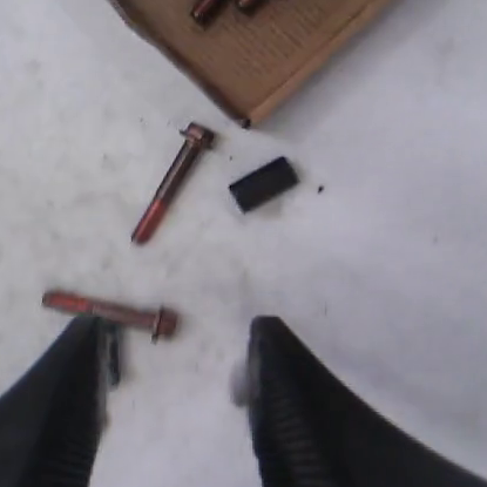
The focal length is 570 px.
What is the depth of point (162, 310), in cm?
30.4
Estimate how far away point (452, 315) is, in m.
0.300
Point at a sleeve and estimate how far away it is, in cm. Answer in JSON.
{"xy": [262, 184], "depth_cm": 29.4}
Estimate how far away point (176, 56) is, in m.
0.311
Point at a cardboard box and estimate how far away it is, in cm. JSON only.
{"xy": [303, 40], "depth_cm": 30.5}
